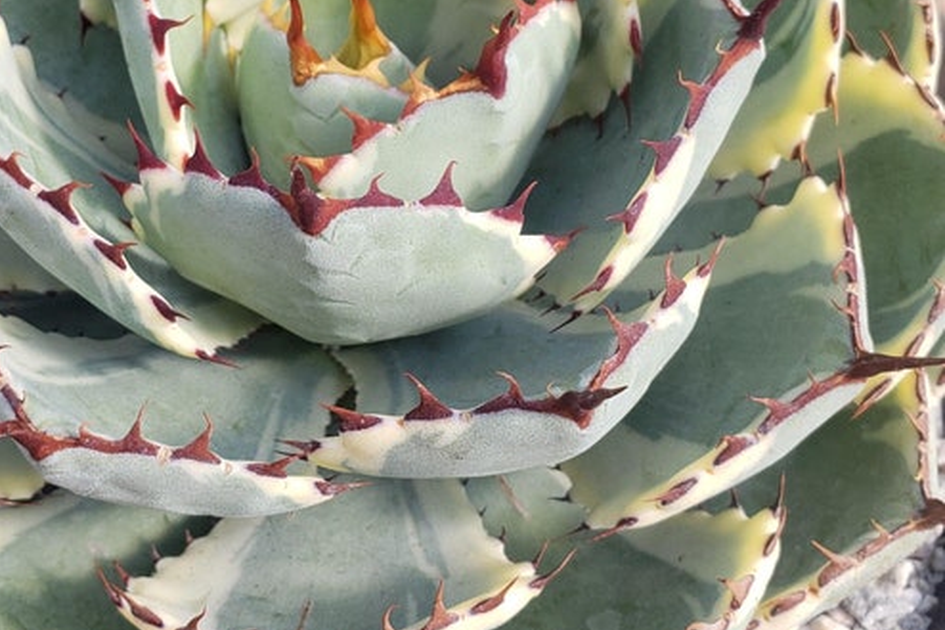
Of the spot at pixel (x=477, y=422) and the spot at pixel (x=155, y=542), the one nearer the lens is the spot at pixel (x=477, y=422).
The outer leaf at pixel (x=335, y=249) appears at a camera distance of 347 mm.
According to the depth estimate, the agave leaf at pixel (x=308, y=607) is 376 mm from the camera.
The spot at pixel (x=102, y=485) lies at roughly 355 mm from the camera.
